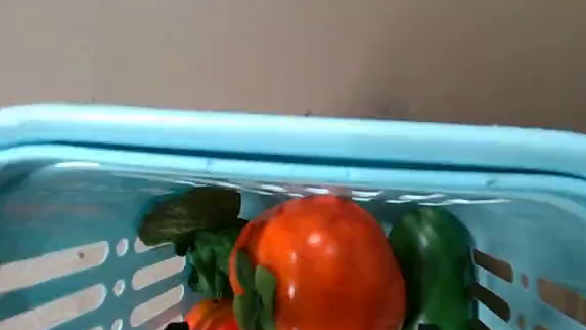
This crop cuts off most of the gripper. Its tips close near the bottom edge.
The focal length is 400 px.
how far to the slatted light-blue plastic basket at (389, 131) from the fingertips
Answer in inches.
4.0 in
